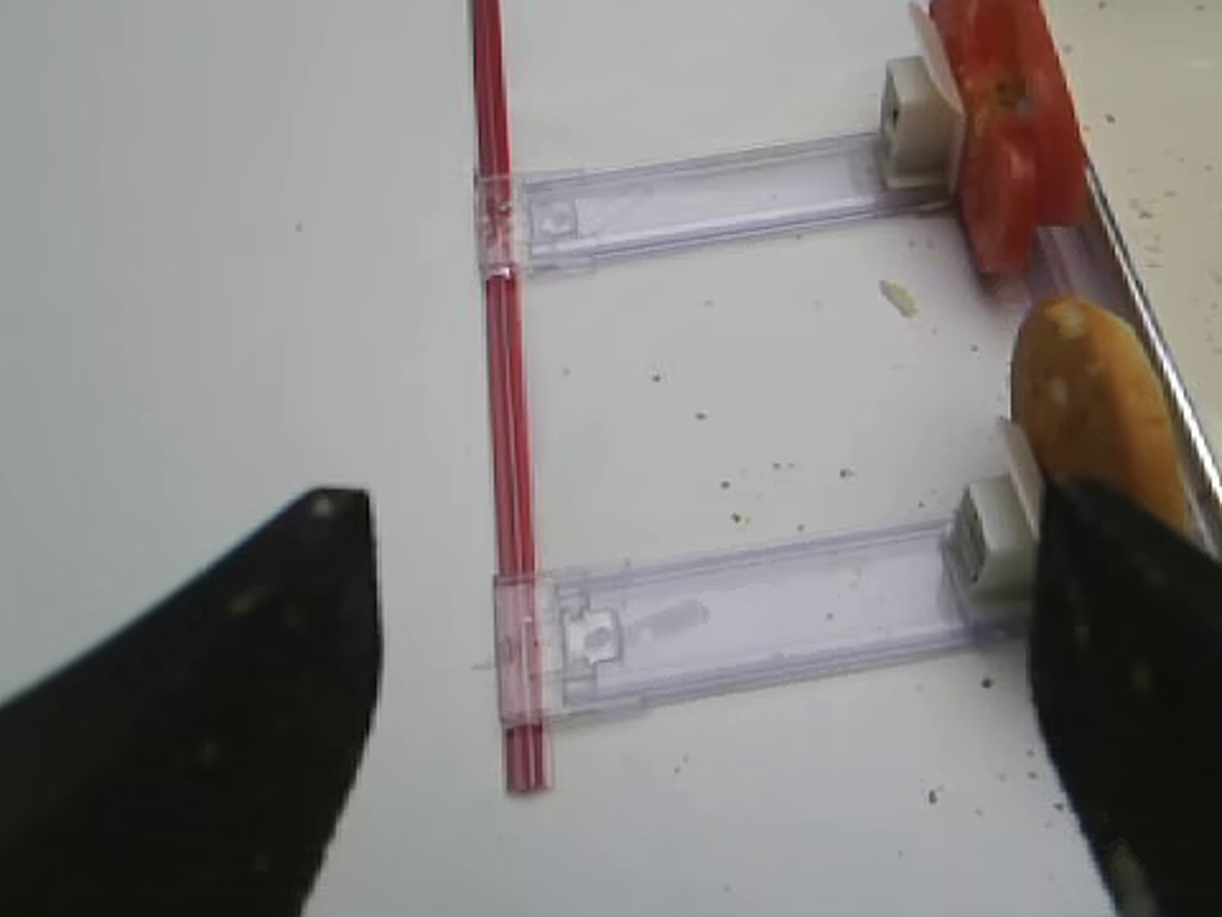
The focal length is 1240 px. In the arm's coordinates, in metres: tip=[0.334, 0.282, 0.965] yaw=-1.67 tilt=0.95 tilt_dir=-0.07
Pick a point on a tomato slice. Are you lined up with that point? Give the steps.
Tomato slice: pixel (996, 187)
Going straight down, the gripper lands at: (728, 886)
Offset right in the picture ≈ 0.079 m
Offset up in the picture ≈ 0.172 m
Picture right, in the arm's axes = (cos(yaw), sin(yaw)) = (cos(-1.67), sin(-1.67)) = (-0.099, -0.995)
Picture up, in the arm's axes = (-sin(yaw), cos(yaw)) = (0.995, -0.099)
Move = offset right × picture right + offset up × picture up = 0.079 × (-0.099, -0.995) + 0.172 × (0.995, -0.099) = (0.163, -0.096) m
New position = tip + move = (0.334, 0.282) + (0.163, -0.096) = (0.497, 0.186) m
Distance to move = √(0.163² + (-0.096)²) = 0.189 m
Lined up (within 0.02 m)? 0.189 ≥ 0.02, so no
